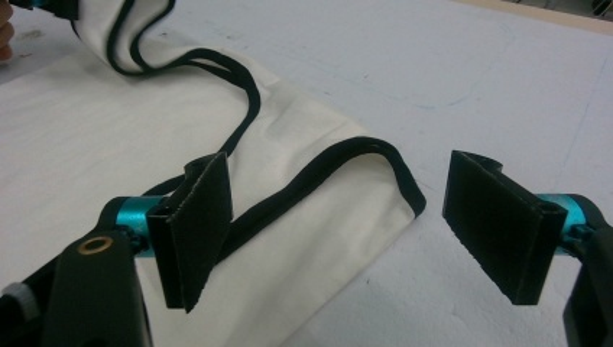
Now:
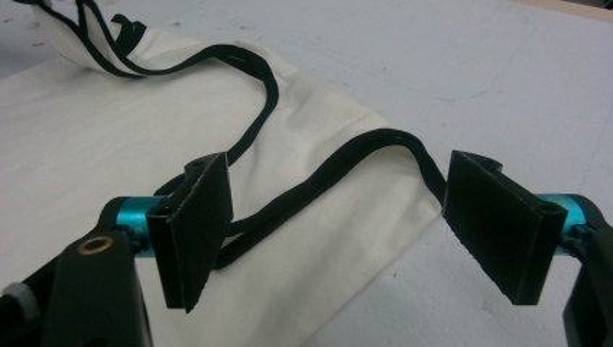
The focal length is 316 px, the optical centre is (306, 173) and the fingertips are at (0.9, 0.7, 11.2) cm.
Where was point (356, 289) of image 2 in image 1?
[329, 296]
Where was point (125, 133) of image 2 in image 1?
[109, 142]
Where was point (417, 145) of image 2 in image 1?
[392, 152]
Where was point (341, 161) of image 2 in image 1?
[319, 169]
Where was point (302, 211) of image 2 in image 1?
[278, 220]
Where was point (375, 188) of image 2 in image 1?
[350, 196]
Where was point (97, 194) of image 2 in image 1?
[80, 203]
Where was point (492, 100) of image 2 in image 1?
[469, 107]
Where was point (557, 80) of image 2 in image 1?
[534, 86]
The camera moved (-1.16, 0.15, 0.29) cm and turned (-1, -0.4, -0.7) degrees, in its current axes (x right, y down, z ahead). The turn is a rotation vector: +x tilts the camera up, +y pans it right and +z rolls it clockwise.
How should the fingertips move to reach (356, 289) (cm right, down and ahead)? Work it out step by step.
In image 1: (329, 296)
Lens distortion: small
With the camera's turn undone = (329, 296) rotated by (1, 0.4, 0.7) degrees = (330, 290)
Parallax in x = 330 - 356 = -26 px
Pixels from centre = 330 - 306 = 24 px
Depth = (focal length × move right - pixels from centre × move ahead) / parallax = (316 × (-1.16) - 24 × 0.29) / (-26) = (-366.56 - 6.96) / (-26) = -373.52 / (-26) = 14.4 cm
Right of the camera = (x - centre x) × depth / focal length = (356 - 306) × 14.4 / 316 = 2.3 cm
Down from the camera = (y - centre y) × depth / focal length = (289 - 173) × 14.4 / 316 = 5.3 cm
From the fingertips = (right, down, depth) - fingertips = (2.3, 5.3, 14.4) - (0.9, 0.7, 11.2) = (1.4, 4.6, 3.2) cm
If I closed now, would that point be between the fingertips? no
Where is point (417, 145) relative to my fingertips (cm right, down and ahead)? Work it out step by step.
In image 1: (392, 152)
Lens distortion: small
With the camera's turn undone = (392, 152) rotated by (1, 0.4, 0.7) degrees = (395, 147)
Parallax in x = 395 - 417 = -22 px
Pixels from centre = 395 - 306 = 89 px
Depth = (focal length × move right - pixels from centre × move ahead) / parallax = (316 × (-1.16) - 89 × 0.29) / (-22) = (-366.56 - 25.81) / (-22) = -392.37 / (-22) = 17.8 cm
Right of the camera = (x - centre x) × depth / focal length = (417 - 306) × 17.8 / 316 = 6.3 cm
Down from the camera = (y - centre y) × depth / focal length = (145 - 173) × 17.8 / 316 = -1.6 cm
From the fingertips = (right, down, depth) - fingertips = (6.3, -1.6, 17.8) - (0.9, 0.7, 11.2) = (5.4, -2.3, 6.6) cm
If I closed now, would that point be between the fingertips? no
